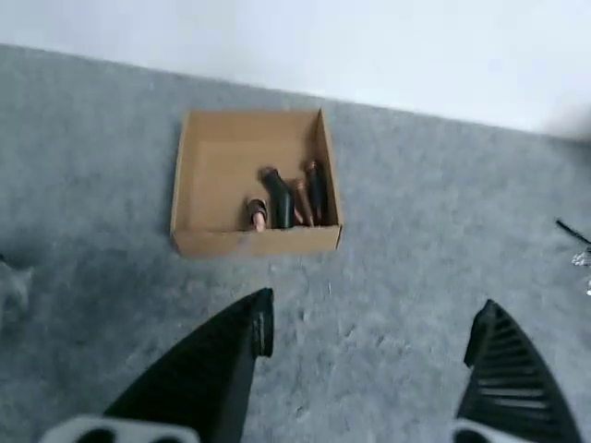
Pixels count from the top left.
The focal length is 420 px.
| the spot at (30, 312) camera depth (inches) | 14.2 |
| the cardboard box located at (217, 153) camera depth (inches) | 18.3 |
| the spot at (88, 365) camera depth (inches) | 13.3 |
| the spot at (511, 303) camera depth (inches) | 15.2 |
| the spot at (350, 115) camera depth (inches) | 20.0 |
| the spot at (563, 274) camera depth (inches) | 15.9 |
